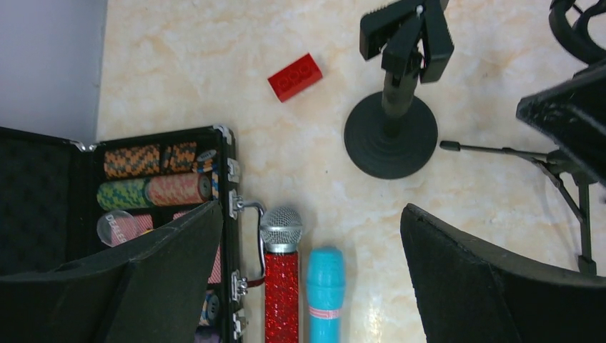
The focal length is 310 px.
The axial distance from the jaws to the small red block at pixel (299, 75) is 269mm.
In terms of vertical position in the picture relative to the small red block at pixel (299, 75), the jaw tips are further down.
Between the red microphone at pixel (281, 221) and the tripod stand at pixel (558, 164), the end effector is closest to the red microphone.
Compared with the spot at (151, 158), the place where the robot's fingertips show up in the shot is lower.
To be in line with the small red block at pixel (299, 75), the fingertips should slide 11mm left.
